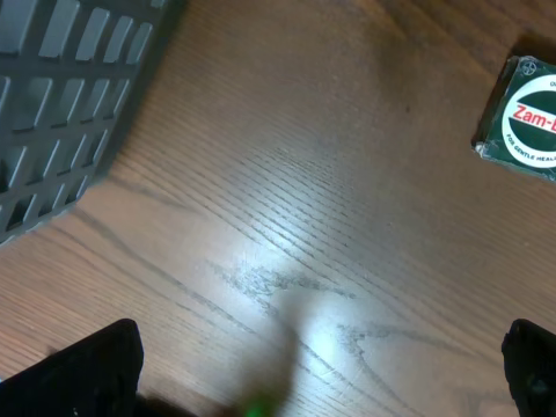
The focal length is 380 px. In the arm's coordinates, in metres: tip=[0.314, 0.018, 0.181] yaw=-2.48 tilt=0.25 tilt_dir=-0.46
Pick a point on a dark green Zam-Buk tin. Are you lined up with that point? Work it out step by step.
Dark green Zam-Buk tin: pixel (543, 119)
Where the gripper would land: (346, 194)
Offset right in the image ≈ 0.120 m
Offset up in the image ≈ 0.057 m
Image right, in the arm's axes = (cos(yaw), sin(yaw)) = (cos(-2.48), sin(-2.48)) = (-0.789, -0.614)
Image up, in the arm's axes = (-sin(yaw), cos(yaw)) = (0.614, -0.789)
Move = offset right * image right + offset up * image up = 0.120 * (-0.789, -0.614) + 0.057 * (0.614, -0.789) = (-0.060, -0.119) m
Target = tip + move = (0.314, 0.018) + (-0.060, -0.119) = (0.254, -0.101) m
Distance to move = sqrt((-0.060)^2 + (-0.119)^2) = 0.133 m
Lined up (within 0.02 m)? 0.133 >= 0.02, so no
